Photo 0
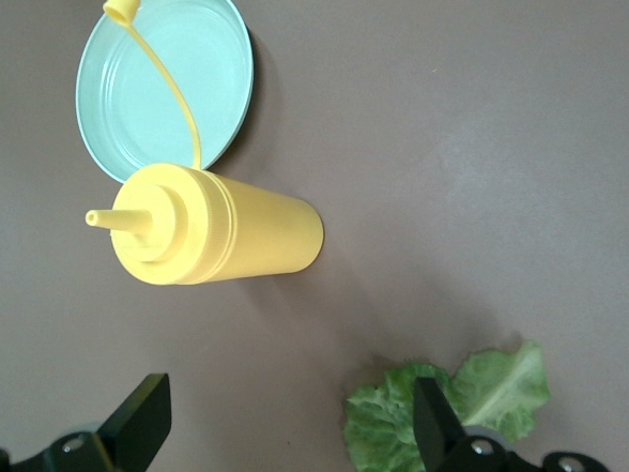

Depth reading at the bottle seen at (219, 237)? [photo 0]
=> 20.6 centimetres.
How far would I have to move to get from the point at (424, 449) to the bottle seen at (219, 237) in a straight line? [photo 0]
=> 13.0 centimetres.
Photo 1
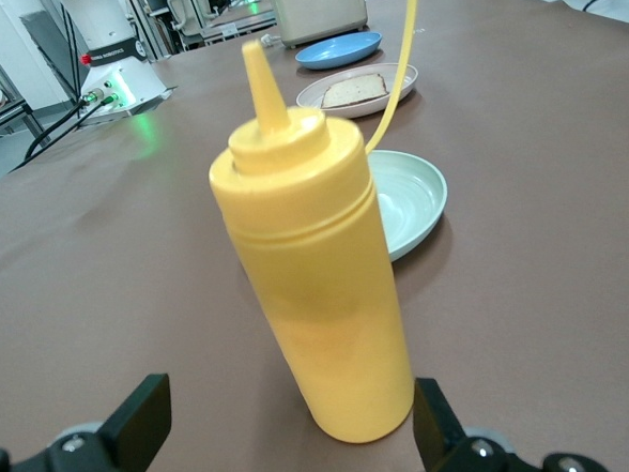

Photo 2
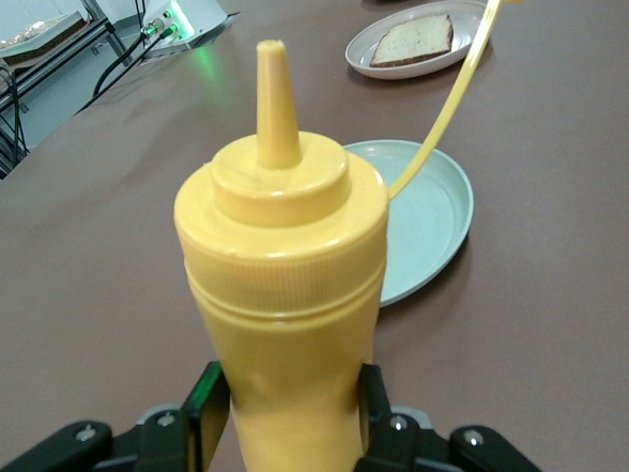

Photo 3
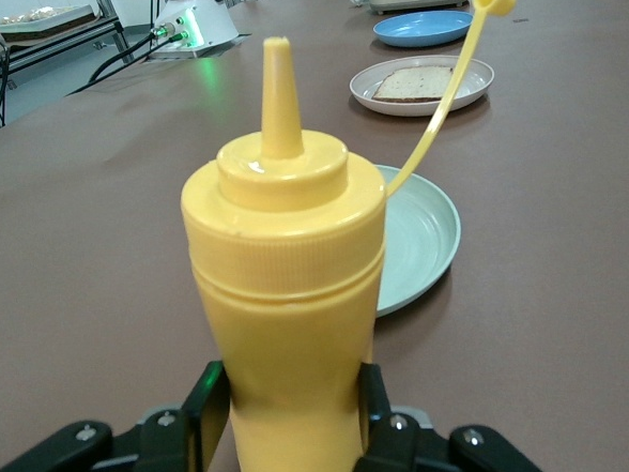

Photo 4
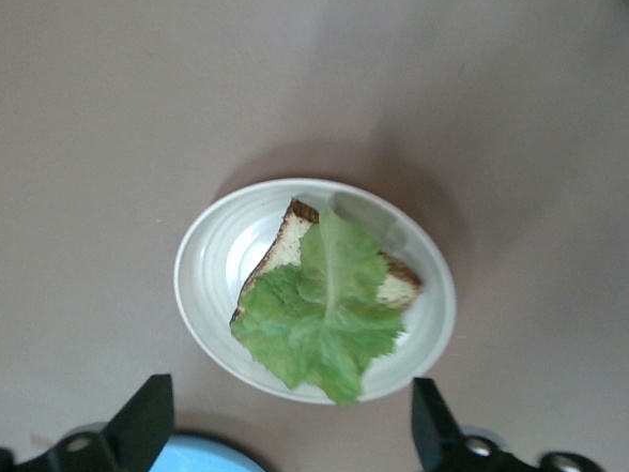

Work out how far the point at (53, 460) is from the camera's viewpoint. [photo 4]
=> 10.1 centimetres.
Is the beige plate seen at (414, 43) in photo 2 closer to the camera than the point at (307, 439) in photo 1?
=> No.
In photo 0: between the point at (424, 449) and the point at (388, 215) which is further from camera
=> The point at (388, 215).
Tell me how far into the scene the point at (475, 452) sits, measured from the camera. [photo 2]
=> 10.0 centimetres.
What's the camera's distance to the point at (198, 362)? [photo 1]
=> 30.7 centimetres.
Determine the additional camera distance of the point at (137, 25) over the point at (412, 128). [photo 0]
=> 8.6 centimetres.
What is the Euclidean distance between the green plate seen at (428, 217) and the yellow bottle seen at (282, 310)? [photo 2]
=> 26.4 centimetres.
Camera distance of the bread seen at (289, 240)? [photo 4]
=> 27.9 centimetres.
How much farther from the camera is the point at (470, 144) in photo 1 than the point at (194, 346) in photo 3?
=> 17.6 centimetres.
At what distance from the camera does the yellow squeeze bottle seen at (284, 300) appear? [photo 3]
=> 10.1 centimetres.
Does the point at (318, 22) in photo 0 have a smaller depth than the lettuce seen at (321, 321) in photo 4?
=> No.
